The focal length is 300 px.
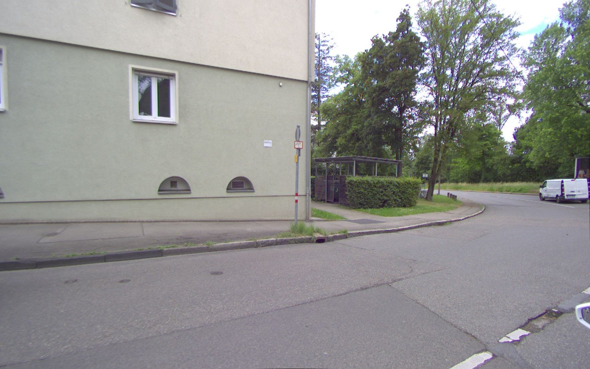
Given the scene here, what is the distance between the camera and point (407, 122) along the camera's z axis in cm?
2892

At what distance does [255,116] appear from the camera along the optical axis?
10053 millimetres

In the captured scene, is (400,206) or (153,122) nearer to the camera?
(153,122)

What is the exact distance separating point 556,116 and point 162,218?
35024 mm

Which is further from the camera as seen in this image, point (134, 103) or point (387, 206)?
point (387, 206)

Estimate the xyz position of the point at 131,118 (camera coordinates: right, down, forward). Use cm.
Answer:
(-462, -182, 845)

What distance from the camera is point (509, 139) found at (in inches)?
2159

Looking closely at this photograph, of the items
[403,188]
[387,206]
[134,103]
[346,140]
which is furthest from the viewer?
[346,140]

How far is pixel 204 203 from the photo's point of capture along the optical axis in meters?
9.50

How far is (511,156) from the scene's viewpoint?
54.9 m

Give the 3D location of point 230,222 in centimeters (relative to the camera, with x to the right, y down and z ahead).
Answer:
(-202, 105, 916)

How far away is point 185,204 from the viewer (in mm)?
9252

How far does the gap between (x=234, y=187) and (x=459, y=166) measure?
60.2m

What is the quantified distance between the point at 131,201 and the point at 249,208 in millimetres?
3484

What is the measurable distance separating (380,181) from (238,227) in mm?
10719

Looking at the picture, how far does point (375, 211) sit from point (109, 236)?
36.3 ft

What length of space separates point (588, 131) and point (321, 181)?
26523mm

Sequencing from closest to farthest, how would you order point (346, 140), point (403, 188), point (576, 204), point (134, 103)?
point (134, 103) < point (403, 188) < point (576, 204) < point (346, 140)

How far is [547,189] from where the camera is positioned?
1055 inches

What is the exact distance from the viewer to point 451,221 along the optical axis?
1260cm

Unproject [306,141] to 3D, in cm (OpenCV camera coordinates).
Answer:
(33, -154, 1082)

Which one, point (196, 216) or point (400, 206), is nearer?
point (196, 216)

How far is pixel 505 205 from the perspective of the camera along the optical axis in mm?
21530
